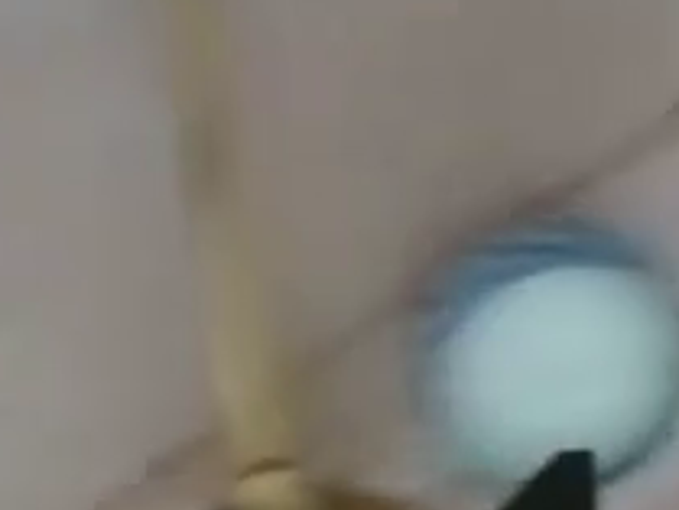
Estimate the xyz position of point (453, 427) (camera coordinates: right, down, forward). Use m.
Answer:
(0.025, 0.037, 0.228)

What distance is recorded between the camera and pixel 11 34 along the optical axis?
223mm

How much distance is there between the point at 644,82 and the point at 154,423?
13.7 centimetres

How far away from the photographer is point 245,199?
0.237m

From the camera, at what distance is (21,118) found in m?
0.229

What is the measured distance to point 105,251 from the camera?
241mm

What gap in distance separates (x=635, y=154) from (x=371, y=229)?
0.063 m

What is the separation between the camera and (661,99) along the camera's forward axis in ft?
0.759

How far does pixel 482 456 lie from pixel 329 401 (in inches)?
1.71

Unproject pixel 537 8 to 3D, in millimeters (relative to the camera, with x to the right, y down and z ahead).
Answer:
(43, -53, 224)

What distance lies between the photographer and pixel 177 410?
0.255m

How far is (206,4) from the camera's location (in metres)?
0.222

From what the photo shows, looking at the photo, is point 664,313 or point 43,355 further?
point 43,355

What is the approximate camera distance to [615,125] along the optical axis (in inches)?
9.19

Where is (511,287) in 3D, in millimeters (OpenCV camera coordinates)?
(35, 7, 211)

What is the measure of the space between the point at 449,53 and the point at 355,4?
22 millimetres

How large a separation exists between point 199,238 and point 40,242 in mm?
32

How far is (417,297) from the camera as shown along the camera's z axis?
0.811ft
